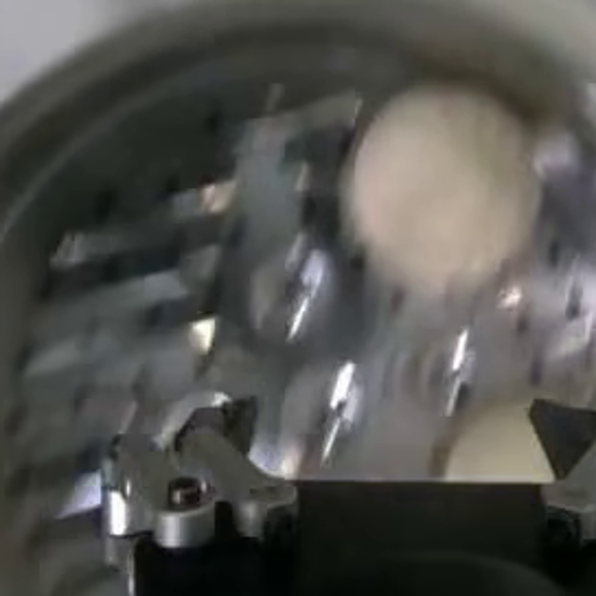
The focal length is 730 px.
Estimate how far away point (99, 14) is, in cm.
42.8
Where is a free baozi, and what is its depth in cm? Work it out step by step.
Location: (439, 178)
Opposite edges: (366, 264), (513, 117)
Size in the image = √((513 - 366)² + (264 - 117)²) = 208 px
True size ≈ 8.3 cm
Distance from the camera = focal length · true size / size in the image = 730 · 8.3 / 208 = 29.1 cm
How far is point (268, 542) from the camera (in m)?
0.141
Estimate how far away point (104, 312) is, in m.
0.281
